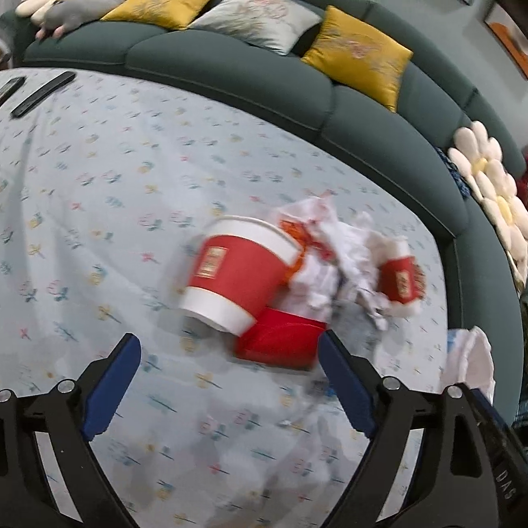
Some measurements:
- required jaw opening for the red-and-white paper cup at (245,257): 6.7 cm
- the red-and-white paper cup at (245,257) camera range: 18.6 cm
